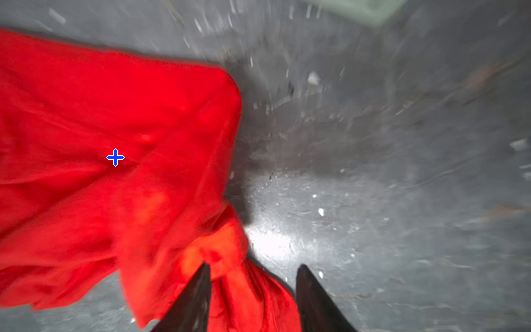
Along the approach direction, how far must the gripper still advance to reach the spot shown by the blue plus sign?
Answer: 10.1 cm
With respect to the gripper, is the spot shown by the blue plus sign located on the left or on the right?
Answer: left
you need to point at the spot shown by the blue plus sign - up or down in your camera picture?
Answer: up
